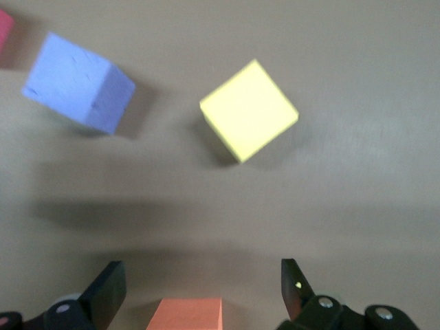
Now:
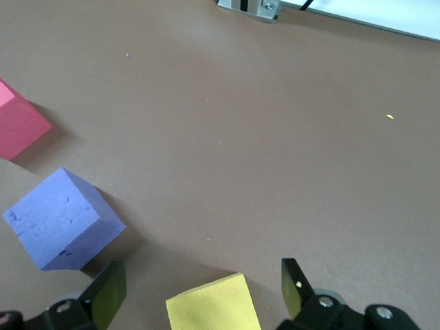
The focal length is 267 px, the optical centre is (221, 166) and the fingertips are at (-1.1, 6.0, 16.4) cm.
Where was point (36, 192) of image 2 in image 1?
[41, 64]
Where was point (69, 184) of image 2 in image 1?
[67, 46]
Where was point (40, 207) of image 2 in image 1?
[53, 75]
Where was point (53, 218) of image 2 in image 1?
[71, 80]
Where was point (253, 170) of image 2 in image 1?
out of view
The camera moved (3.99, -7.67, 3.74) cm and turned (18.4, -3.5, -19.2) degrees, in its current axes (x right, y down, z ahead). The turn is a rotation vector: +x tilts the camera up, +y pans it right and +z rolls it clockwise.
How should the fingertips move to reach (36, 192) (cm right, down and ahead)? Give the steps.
In image 1: (41, 64)
Lens distortion: small
Without the rotation = (41, 64) rotated by (-18.4, 3.5, 19.2) degrees = (103, 111)
Parallax in y = 111 - 192 = -81 px
Pixels from centre = 111 - 166 = -55 px
Depth = (focal length · move down - pixels from centre · move ahead) / parallax = (267 · (-7.67) - (-55) · 3.74) / (-81) = (-2047.89 - (-205.7)) / (-81) = -1842.19 / (-81) = 22.7 cm
Right of the camera ≈ -16.0 cm
Down from the camera ≈ 2.3 cm
Offset = (right, down, depth) - fingertips = (-16.0, 2.3, 22.7) - (-1.1, 6.0, 16.4) = (-14.9, -3.7, 6.3) cm
Between the fingers? no
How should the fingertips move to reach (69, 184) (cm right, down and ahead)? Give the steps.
In image 1: (67, 46)
Lens distortion: small
Without the rotation = (67, 46) rotated by (-18.4, 3.5, 19.2) degrees = (131, 105)
Parallax in y = 105 - 184 = -79 px
Pixels from centre = 105 - 166 = -61 px
Depth = (focal length · move down - pixels from centre · move ahead) / parallax = (267 · (-7.67) - (-61) · 3.74) / (-79) = (-2047.89 - (-228.14)) / (-79) = -1819.75 / (-79) = 23.0 cm
Right of the camera ≈ -13.3 cm
Down from the camera ≈ 1.6 cm
Offset = (right, down, depth) - fingertips = (-13.3, 1.6, 23.0) - (-1.1, 6.0, 16.4) = (-12.2, -4.4, 6.6) cm
Between the fingers? no
